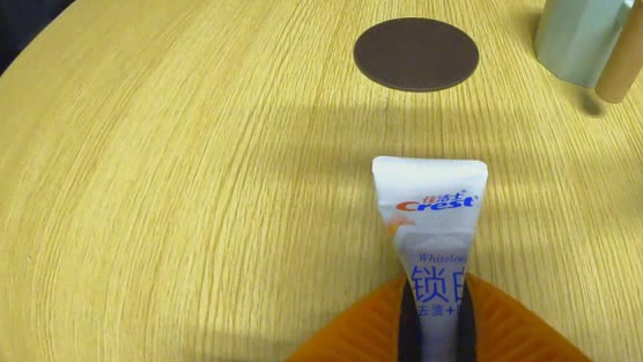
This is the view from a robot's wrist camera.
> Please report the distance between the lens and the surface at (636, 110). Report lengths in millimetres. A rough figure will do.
195
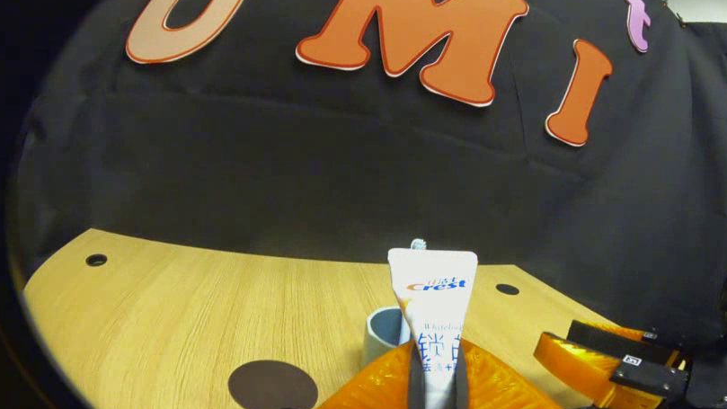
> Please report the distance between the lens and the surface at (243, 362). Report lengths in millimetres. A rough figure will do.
285
